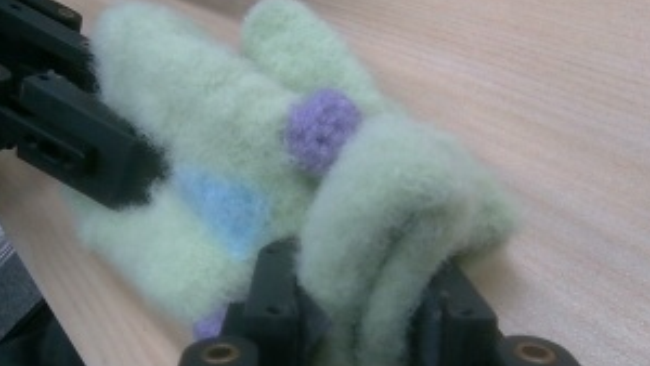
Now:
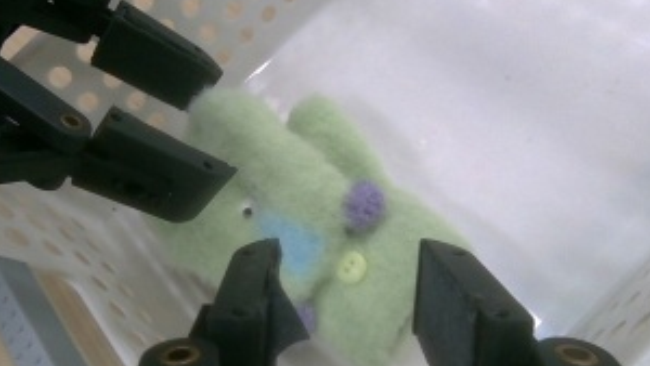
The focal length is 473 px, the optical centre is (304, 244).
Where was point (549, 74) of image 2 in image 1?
out of view
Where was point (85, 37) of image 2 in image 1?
moved
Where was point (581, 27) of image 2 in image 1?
out of view
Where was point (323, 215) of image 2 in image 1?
moved
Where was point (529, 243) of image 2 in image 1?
out of view
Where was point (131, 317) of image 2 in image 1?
out of view
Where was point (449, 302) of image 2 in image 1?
on the gripper
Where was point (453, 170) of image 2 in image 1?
out of view
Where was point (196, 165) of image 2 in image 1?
moved
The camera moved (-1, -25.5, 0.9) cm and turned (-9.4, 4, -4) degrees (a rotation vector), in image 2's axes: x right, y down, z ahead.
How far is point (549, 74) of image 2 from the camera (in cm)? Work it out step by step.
Same point in image 1: out of view, so can't triangulate
Depth: about 20.3 cm
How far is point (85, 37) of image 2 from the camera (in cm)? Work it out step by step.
Same point in image 1: it moved, so can't triangulate
Depth: about 15.8 cm
